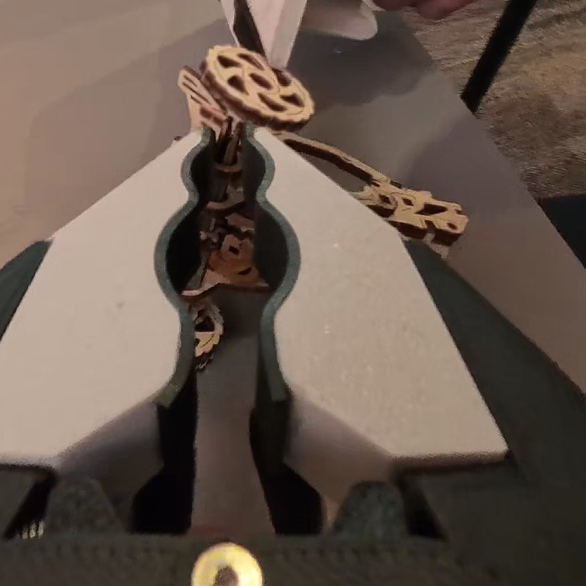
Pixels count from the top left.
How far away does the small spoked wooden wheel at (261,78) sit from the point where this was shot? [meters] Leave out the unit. 0.143
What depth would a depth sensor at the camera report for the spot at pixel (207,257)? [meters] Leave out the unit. 0.160
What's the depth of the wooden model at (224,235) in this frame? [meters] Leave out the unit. 0.157
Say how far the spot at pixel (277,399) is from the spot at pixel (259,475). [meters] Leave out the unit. 0.130
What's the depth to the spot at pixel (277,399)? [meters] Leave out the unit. 0.074
